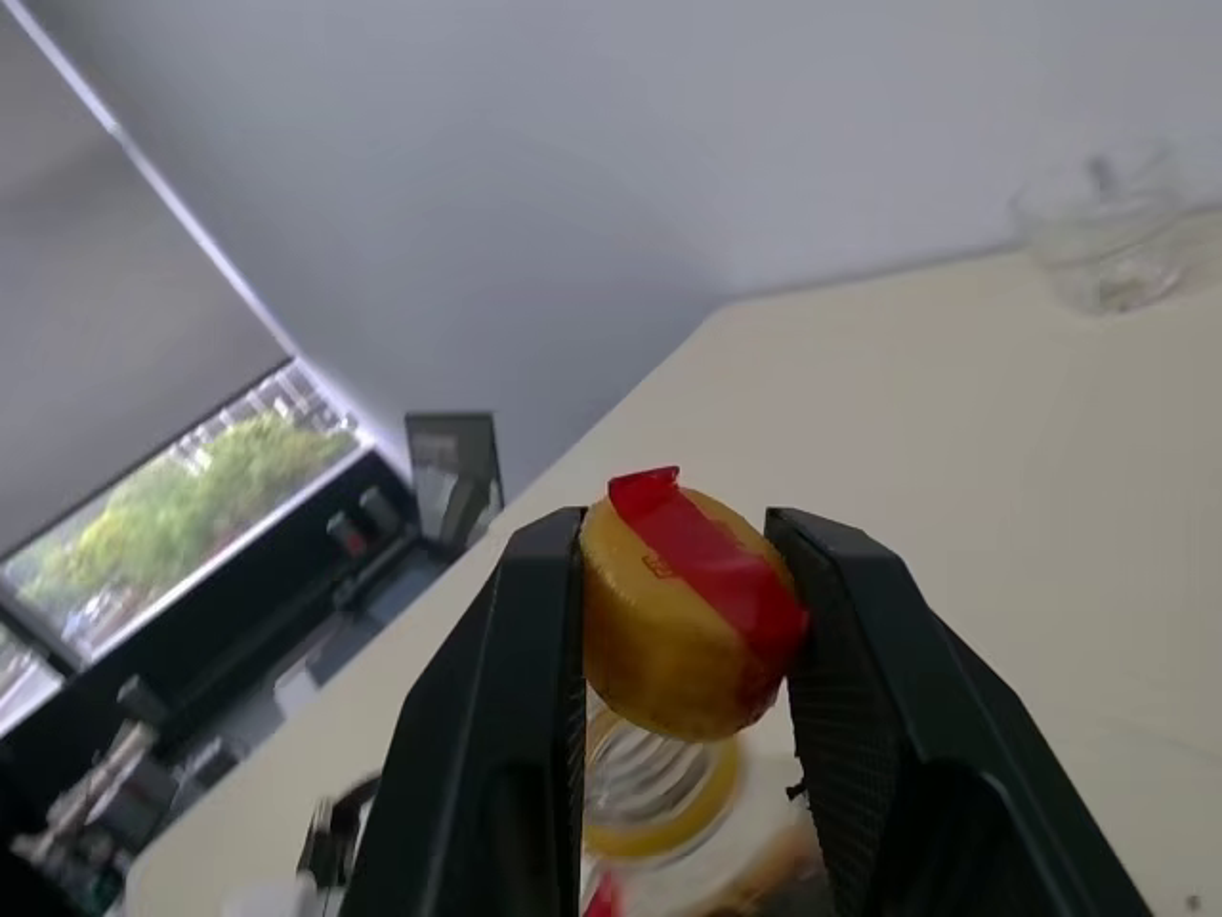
Quick one: is the yellow cap under 60 mm wide? (Y/N)
Y
how far away is the yellow cap from the camera in this shot
(in millimetres)
77
